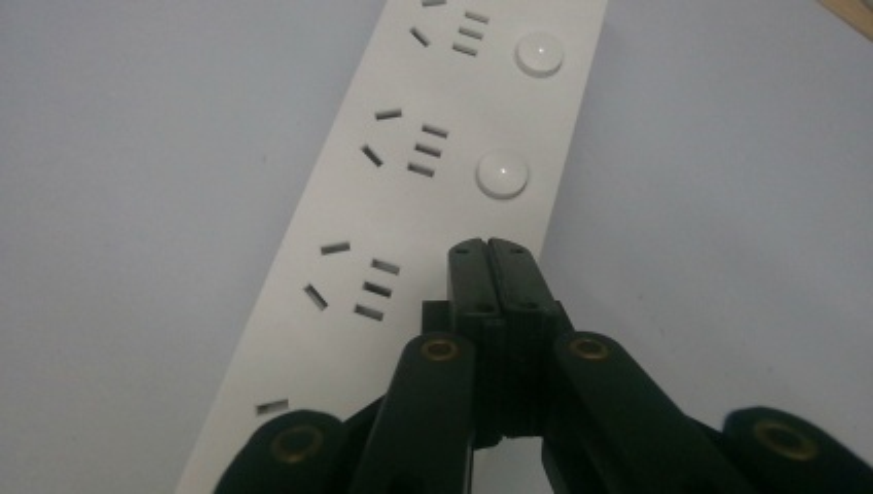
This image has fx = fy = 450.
Is the round button @ (538, 48) under 3 centimeters wide?
Answer:
Yes
The round button @ (538, 48) won't move. To reach it, does the power strip @ (437, 171) go up or down in the image?
Answer:
up
